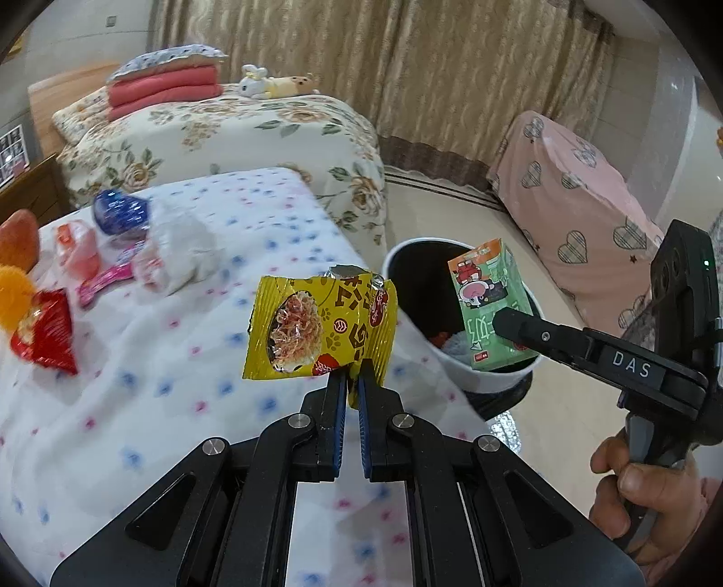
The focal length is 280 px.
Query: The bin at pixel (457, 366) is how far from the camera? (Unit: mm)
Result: Around 200 mm.
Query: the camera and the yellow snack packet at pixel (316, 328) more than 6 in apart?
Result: No.
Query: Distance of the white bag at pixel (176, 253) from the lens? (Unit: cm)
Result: Around 16.4 cm.
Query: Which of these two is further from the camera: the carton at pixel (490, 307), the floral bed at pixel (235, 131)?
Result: The floral bed.
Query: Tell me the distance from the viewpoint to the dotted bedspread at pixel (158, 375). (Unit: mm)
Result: Around 140 mm.
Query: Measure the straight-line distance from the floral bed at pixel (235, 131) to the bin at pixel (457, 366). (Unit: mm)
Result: Around 892 mm.
